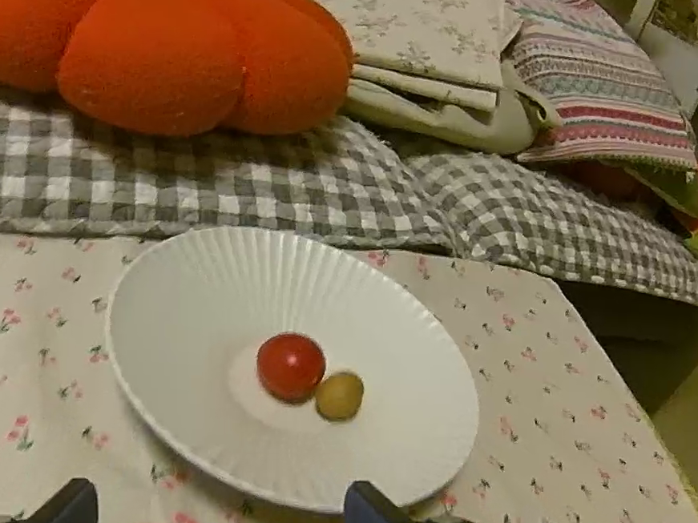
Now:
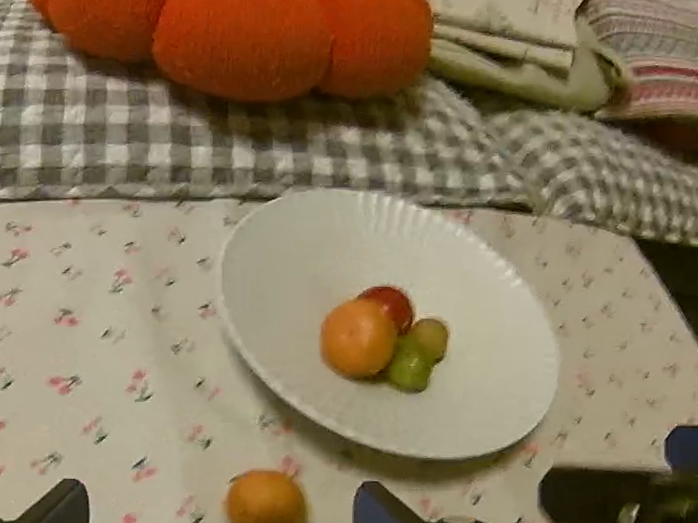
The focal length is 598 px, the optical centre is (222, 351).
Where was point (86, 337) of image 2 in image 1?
out of view
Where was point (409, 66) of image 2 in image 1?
[323, 103]
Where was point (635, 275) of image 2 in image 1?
[560, 318]
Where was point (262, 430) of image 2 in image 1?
[153, 483]
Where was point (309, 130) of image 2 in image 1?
[217, 167]
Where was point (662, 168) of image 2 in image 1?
[587, 210]
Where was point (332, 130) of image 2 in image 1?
[241, 167]
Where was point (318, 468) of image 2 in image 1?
out of view
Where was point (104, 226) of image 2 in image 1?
out of view
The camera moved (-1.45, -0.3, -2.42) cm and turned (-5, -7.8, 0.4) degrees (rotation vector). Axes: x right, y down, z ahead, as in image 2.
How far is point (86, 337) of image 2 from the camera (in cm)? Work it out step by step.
In image 1: out of view, so can't triangulate
Estimated depth ≈ 33.3 cm
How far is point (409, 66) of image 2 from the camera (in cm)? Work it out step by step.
In image 1: (323, 103)
Lens distortion: too large to triangulate
Estimated depth ≈ 42.6 cm
